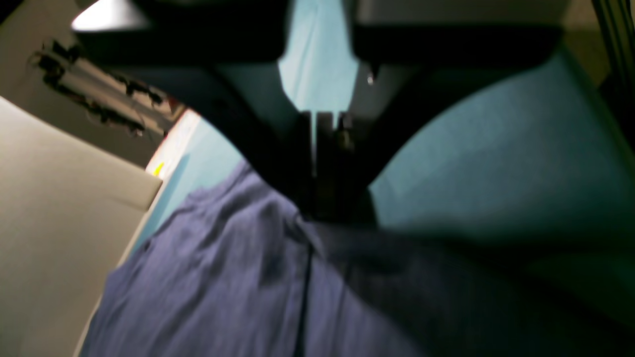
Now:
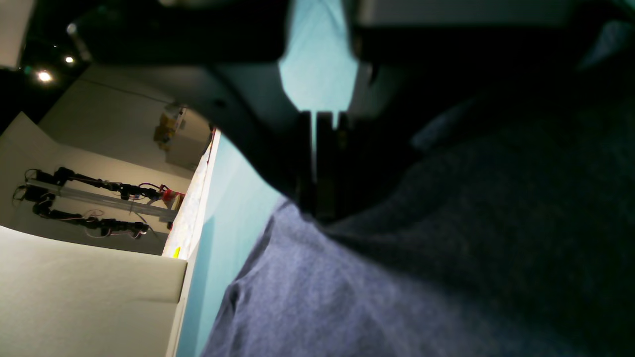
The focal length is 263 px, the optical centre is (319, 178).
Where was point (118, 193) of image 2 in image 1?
[124, 87]
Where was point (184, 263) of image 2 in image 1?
[160, 181]
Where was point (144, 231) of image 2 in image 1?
[140, 132]
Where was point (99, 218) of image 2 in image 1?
[101, 106]
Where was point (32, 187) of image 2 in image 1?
[47, 56]
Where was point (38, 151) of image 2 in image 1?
[61, 14]
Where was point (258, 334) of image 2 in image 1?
[172, 264]
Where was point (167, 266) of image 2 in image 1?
[145, 180]
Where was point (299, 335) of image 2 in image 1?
[186, 276]
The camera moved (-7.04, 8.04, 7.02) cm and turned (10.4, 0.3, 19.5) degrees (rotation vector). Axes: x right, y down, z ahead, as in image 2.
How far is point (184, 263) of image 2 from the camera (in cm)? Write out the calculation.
Match in image 1: (160, 181)
Lens distortion: small
Without the rotation = (160, 181) rotated by (-10.4, -0.3, -19.5) degrees = (171, 285)
Shift in y = 285 - 263 = 22 px
Pixels from centre = 285 - 178 = 107 px
Depth = (focal length · move down - pixels from centre · move ahead) / shift = (263 · 8.04 - 107 · 7.02) / 22 = (2114.52 - 751.14) / 22 = 1363.38 / 22 = 62.0 cm
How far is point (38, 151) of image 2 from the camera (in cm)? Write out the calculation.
Match in image 1: (61, 14)
Lens distortion: small
Without the rotation = (61, 14) rotated by (-10.4, -0.3, -19.5) degrees = (44, 159)
Shift in y = 159 - 151 = 8 px, too small to triangulate
Depth by eye ≈ 300.1 cm
